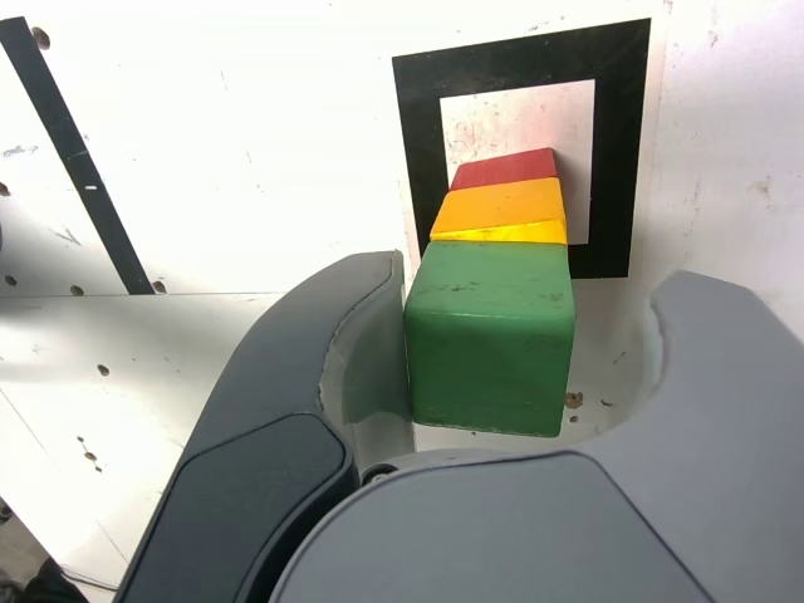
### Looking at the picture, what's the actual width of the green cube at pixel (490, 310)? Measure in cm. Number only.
3.8

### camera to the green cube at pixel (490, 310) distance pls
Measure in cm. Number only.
11.4

